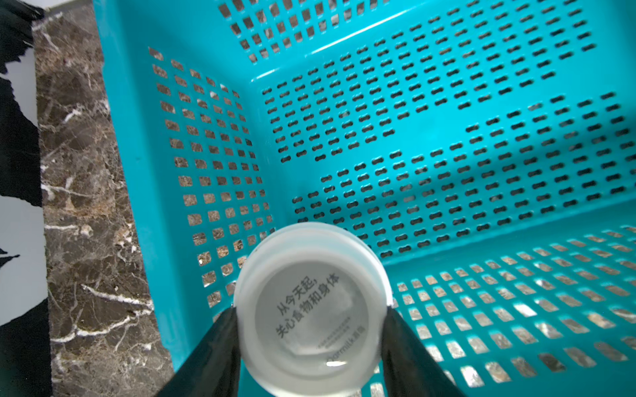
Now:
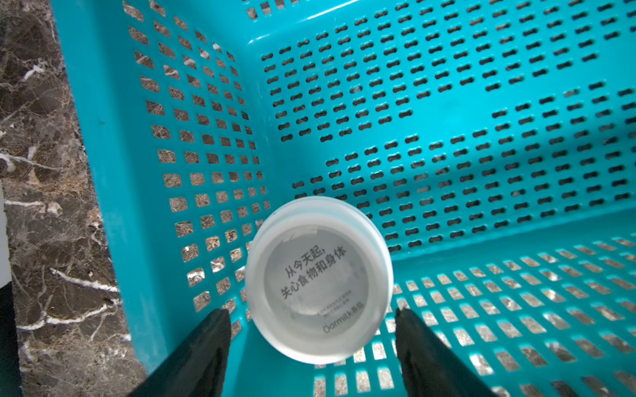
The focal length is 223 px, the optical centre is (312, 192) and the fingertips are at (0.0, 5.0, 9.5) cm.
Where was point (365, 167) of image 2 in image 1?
[355, 182]
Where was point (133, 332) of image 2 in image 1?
[161, 330]
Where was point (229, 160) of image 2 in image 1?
[235, 181]
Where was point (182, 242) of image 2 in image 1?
[198, 250]
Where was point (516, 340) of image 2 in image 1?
[487, 329]
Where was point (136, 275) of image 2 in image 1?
[163, 276]
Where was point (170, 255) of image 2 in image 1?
[189, 261]
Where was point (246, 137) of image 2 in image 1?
[250, 160]
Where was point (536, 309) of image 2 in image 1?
[509, 302]
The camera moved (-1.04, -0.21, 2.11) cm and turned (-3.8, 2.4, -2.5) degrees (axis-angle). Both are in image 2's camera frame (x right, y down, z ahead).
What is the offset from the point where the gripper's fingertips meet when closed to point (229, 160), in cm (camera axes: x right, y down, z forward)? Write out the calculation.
In image 1: (235, 181)
Lens distortion: small
Corrected for the turn = (235, 181) rotated by (3.8, -2.4, 2.5) degrees = (225, 162)
Disparity in x = 225 - 229 = -4 px, too small to triangulate
Estimated depth ≈ 13.9 cm
Right of the camera = (x - centre x) · depth / focal length = (229 - 312) · 13.9 / 223 = -5.2 cm
Down from the camera = (y - centre y) · depth / focal length = (160 - 192) · 13.9 / 223 = -2.0 cm
Offset = (right, down, depth) - fingertips = (-5.2, -2.0, 13.9) - (0.0, 5.0, 9.5) = (-5.2, -7.0, 4.4) cm
Would the fingertips close on that exact spot? no
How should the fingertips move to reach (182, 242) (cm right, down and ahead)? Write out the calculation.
In image 1: (198, 250)
Lens distortion: small, but non-square pixels can throw off triangulation
Estimated depth ≈ 9.5 cm
Right of the camera = (x - centre x) · depth / focal length = (182 - 312) · 9.5 / 223 = -5.5 cm
Down from the camera = (y - centre y) · depth / focal length = (242 - 192) · 9.5 / 223 = 2.1 cm
Offset = (right, down, depth) - fingertips = (-5.5, 2.1, 9.5) - (0.0, 5.0, 9.5) = (-5.5, -2.9, 0.0) cm
Would the fingertips close on that exact spot? no
